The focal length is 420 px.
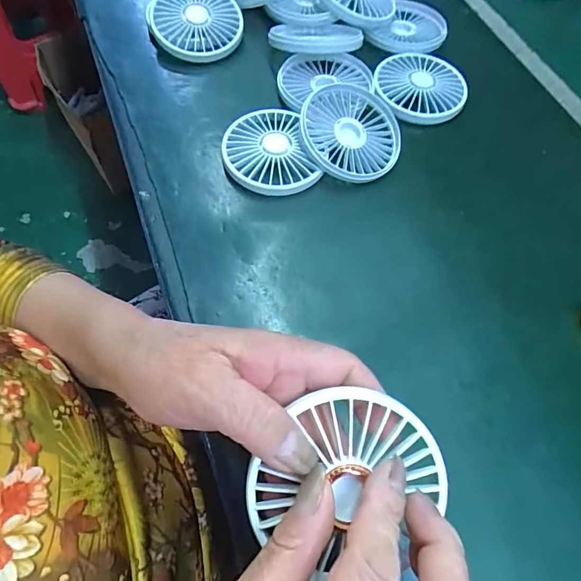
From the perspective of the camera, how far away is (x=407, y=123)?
39.7cm

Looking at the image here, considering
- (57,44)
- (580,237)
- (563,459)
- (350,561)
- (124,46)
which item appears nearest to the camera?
(350,561)

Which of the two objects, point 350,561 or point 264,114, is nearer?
point 350,561

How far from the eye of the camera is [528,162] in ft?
1.28

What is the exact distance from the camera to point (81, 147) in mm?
1058

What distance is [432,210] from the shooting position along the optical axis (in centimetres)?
34.1

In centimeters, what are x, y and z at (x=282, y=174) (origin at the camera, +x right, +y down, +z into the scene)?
(-0.7, -10.1, 36.7)

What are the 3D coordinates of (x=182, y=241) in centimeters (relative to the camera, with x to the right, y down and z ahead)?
(-8.2, -3.8, 31.9)

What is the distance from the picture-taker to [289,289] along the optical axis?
0.31 meters

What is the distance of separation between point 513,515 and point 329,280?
188 millimetres

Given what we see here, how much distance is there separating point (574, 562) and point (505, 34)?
51.3 cm

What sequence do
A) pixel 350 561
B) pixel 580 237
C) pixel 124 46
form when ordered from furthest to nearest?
pixel 124 46, pixel 580 237, pixel 350 561

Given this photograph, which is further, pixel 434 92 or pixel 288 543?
pixel 434 92

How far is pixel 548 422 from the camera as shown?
0.27m

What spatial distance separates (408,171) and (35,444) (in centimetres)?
32.7

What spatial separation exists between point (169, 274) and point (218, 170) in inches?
4.01

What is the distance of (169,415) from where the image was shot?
6.88 inches

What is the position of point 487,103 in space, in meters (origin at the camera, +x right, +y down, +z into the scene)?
(0.195, -0.185, 0.415)

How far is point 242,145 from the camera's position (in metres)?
0.35

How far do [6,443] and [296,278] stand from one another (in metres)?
0.20

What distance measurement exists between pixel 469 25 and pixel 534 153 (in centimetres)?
20.6

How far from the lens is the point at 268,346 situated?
0.18 metres
